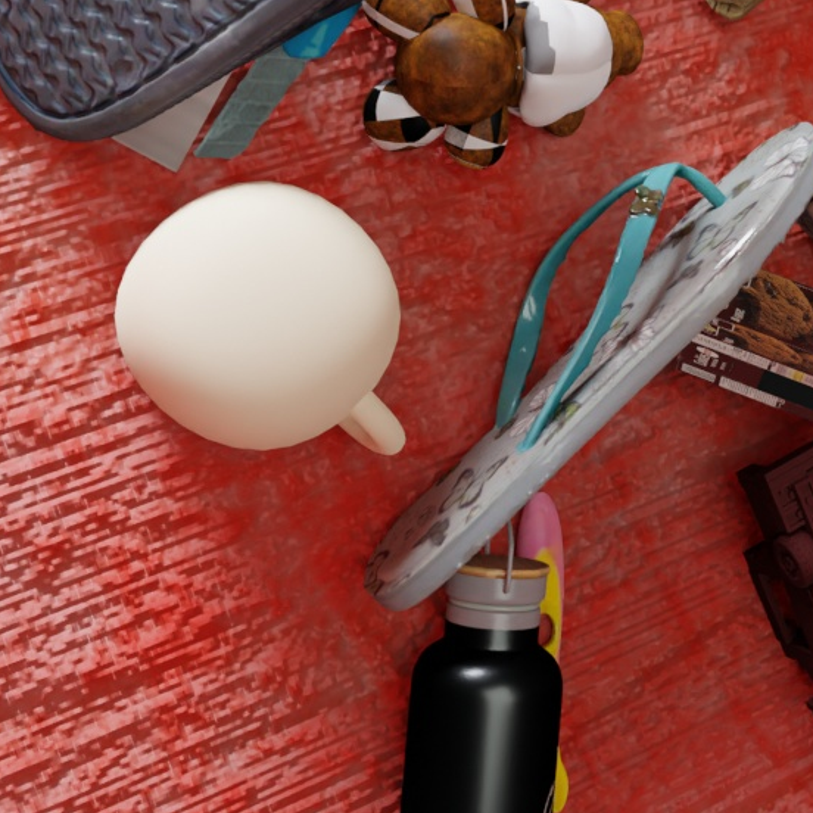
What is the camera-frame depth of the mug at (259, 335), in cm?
49.3
